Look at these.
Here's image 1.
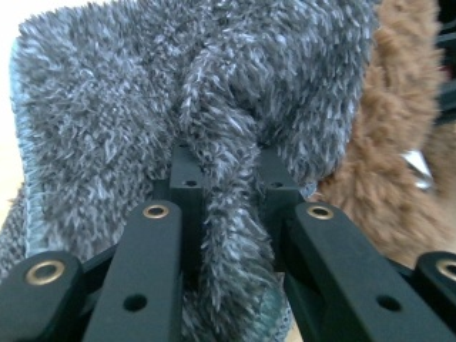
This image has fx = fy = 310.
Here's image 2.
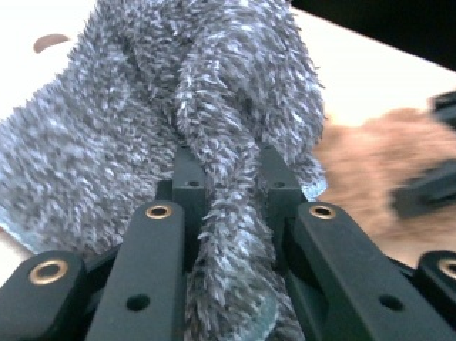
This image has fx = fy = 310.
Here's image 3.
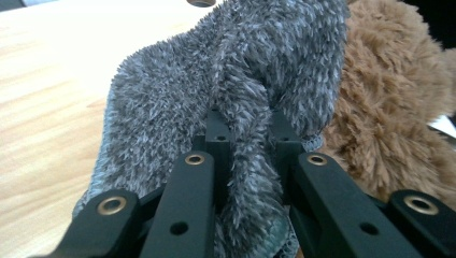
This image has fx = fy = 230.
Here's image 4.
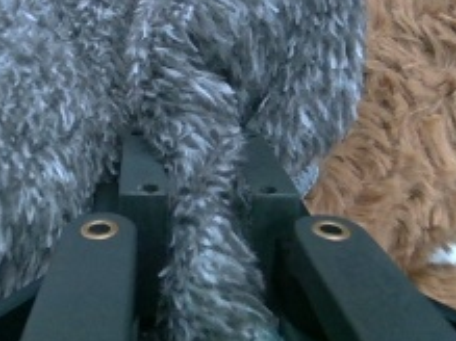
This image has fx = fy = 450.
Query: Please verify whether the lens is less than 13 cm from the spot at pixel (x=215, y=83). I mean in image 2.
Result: yep
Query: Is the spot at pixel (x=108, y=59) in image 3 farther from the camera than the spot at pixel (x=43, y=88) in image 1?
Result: yep
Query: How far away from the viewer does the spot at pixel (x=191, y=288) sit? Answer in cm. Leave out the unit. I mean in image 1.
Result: 8.7
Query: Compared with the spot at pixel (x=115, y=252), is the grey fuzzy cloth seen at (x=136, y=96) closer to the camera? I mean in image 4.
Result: nope
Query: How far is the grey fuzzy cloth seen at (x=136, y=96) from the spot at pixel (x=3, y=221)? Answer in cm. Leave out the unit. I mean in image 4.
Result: 3.8
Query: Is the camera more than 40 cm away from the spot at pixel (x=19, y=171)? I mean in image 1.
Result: nope
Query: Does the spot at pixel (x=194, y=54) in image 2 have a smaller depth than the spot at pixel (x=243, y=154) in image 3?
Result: nope
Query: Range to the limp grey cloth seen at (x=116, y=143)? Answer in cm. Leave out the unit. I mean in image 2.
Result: 15.6
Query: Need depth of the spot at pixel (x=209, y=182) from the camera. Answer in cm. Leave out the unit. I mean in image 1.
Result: 9.1
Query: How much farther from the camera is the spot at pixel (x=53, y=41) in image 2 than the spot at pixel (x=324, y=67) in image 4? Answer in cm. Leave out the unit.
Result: 22.3
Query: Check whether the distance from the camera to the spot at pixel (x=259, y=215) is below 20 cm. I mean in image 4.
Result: yep
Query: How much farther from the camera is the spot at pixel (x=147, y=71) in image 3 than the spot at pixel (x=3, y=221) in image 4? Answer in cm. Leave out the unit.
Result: 5.4
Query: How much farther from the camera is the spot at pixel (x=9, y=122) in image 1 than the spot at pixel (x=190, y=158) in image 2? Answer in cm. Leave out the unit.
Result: 11.9
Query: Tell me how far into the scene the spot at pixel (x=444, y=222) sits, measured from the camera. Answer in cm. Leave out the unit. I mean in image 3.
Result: 5.3
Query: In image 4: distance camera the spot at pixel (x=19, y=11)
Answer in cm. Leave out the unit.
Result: 10.7
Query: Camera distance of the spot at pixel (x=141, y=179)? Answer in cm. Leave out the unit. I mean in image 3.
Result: 10.2
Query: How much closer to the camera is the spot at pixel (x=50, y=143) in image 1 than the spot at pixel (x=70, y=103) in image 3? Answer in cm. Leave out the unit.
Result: 13.5
